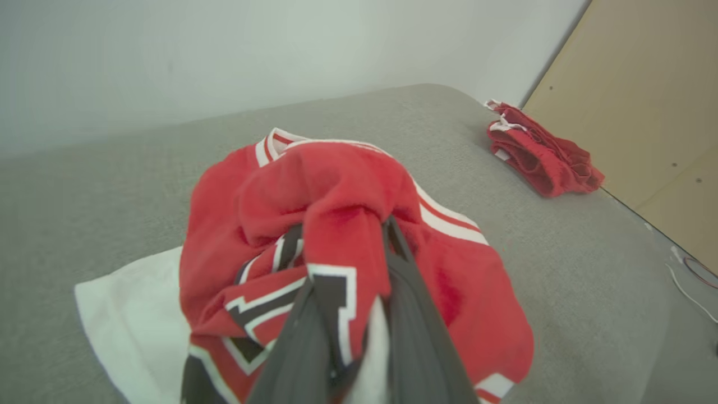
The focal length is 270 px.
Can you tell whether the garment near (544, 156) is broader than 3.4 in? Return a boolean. False
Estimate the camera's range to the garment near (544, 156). 12.8 in
